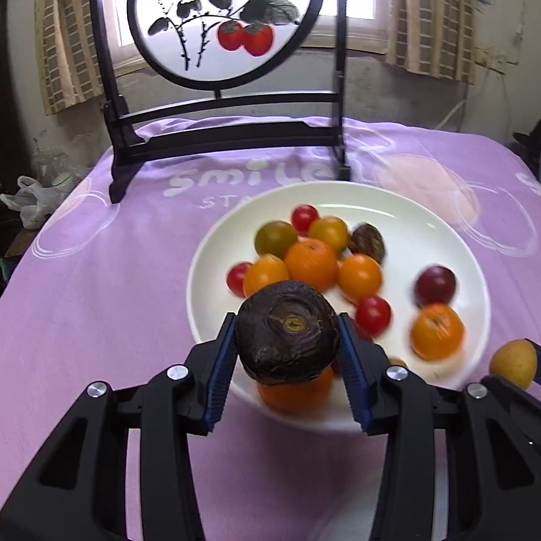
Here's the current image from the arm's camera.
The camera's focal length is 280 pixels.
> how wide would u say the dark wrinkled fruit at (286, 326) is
4.1 centimeters
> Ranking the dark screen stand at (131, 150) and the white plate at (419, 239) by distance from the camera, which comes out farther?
the dark screen stand
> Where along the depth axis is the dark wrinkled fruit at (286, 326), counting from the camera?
10.5 centimeters
